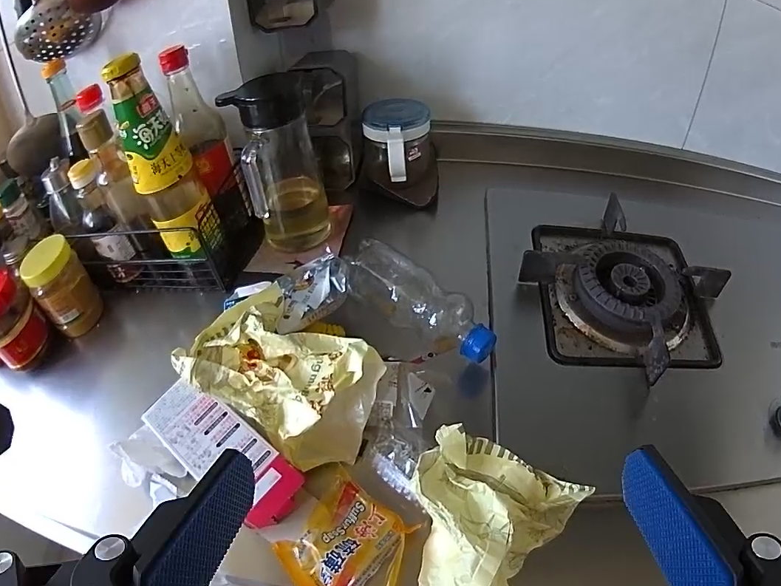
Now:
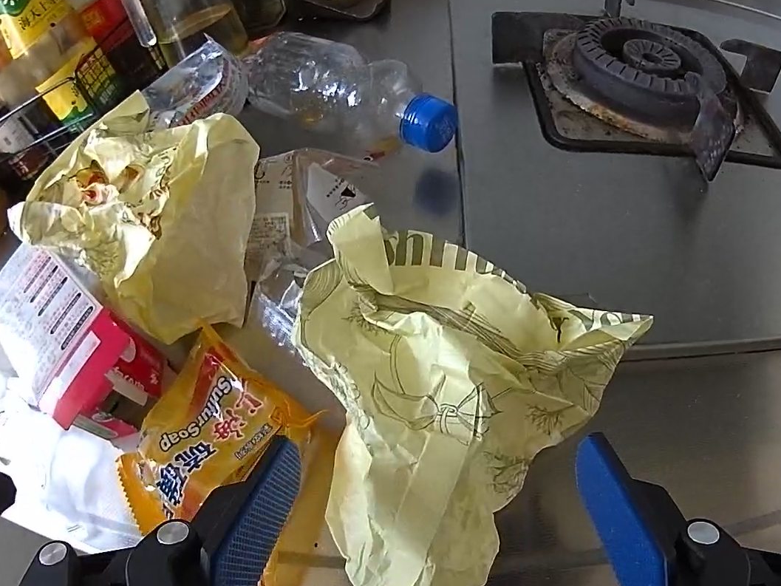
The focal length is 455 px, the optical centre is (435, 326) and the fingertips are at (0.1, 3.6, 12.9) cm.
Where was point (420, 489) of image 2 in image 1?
[485, 565]
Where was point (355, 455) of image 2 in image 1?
[438, 549]
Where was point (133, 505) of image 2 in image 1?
[292, 574]
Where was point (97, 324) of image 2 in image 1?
[277, 463]
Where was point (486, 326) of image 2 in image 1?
[510, 487]
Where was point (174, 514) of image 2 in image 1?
[334, 578]
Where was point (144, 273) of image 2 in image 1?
[303, 433]
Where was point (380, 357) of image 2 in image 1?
[459, 502]
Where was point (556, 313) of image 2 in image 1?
[546, 481]
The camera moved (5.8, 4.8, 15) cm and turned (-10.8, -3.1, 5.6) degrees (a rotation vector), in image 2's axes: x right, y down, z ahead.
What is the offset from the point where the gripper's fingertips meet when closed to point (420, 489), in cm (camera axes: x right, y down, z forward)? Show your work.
Match in image 1: (485, 565)
Lens distortion: too large to triangulate
Depth: about 11.3 cm
Right of the camera: about -0.4 cm
Down from the camera: about 4.2 cm
Offset = (right, down, depth) - fingertips = (-0.4, 4.2, 11.3) - (0.1, 3.6, 12.9) = (-0.5, 0.6, -1.6) cm
Between the fingers? yes
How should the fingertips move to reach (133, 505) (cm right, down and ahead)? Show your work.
Match in image 1: (292, 574)
Lens distortion: too large to triangulate
Depth: about 15.2 cm
Right of the camera: about -12.9 cm
Down from the camera: about 7.7 cm
Offset = (right, down, depth) - fingertips = (-12.9, 7.7, 15.2) - (0.1, 3.6, 12.9) = (-13.0, 4.1, 2.3) cm
Between the fingers? no
